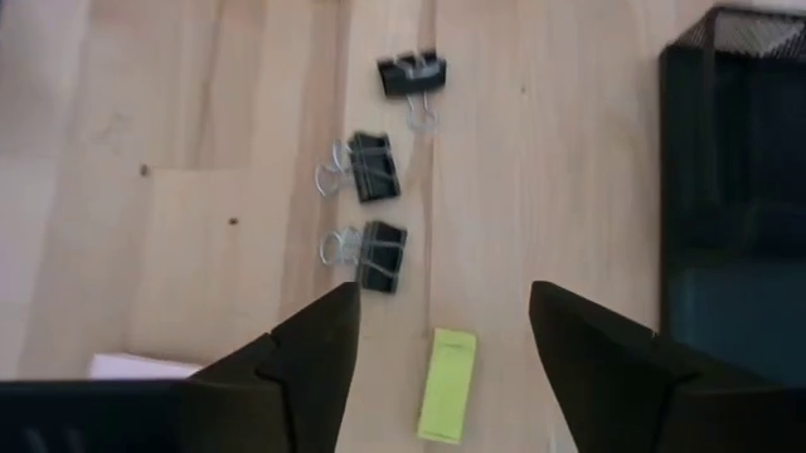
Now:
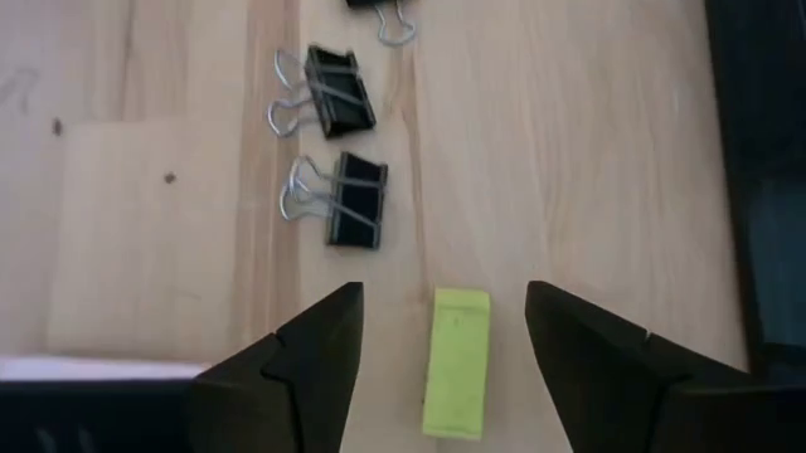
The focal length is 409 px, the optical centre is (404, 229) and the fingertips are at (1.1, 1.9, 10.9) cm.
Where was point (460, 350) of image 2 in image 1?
[450, 377]
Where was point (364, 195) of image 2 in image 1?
[387, 251]
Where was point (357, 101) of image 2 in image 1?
[387, 176]
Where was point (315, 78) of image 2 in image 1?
[358, 161]
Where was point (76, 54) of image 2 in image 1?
[160, 106]
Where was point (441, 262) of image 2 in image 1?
[441, 308]
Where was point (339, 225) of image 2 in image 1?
[366, 273]
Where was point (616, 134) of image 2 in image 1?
[583, 217]
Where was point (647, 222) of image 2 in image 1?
[599, 290]
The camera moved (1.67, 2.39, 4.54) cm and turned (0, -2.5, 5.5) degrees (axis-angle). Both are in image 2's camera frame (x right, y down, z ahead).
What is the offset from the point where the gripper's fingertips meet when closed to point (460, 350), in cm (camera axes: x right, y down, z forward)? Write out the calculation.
Match in image 1: (450, 377)
Lens distortion: small
Without the rotation = (450, 377) rotated by (0, 2.5, -5.5) degrees = (482, 372)
Shift in x = 482 - 460 = 22 px
Pixels from centre = 482 - 404 = 78 px
Depth = (focal length * move right - pixels from centre * move ahead) / shift = (409 * 1.67 - 78 * 4.54) / 22 = (683.03 - 354.12) / 22 = 328.91 / 22 = 15.0 cm
Right of the camera = (x - centre x) * depth / focal length = (460 - 404) * 15.0 / 409 = 2.1 cm
Down from the camera = (y - centre y) * depth / focal length = (350 - 229) * 15.0 / 409 = 4.4 cm
From the fingertips = (right, down, depth) - fingertips = (2.1, 4.4, 15.0) - (1.1, 1.9, 10.9) = (1.0, 2.5, 4.1) cm
Is that point where the fingertips would close? no
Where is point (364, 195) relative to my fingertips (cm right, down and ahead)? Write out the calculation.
Match in image 1: (387, 251)
Lens distortion: small
Without the rotation = (387, 251) rotated by (0, 2.5, -5.5) degrees = (407, 252)
Shift in y = 252 - 195 = 57 px
Pixels from centre = 252 - 229 = 23 px
Depth = (focal length * move down - pixels from centre * move ahead) / shift = (409 * 2.39 - 23 * 4.54) / 57 = (977.51 - 104.42) / 57 = 873.09 / 57 = 15.3 cm
Right of the camera = (x - centre x) * depth / focal length = (364 - 404) * 15.3 / 409 = -1.5 cm
Down from the camera = (y - centre y) * depth / focal length = (195 - 229) * 15.3 / 409 = -1.3 cm
From the fingertips = (right, down, depth) - fingertips = (-1.5, -1.3, 15.3) - (1.1, 1.9, 10.9) = (-2.6, -3.2, 4.4) cm
Is that point where the fingertips would close? no
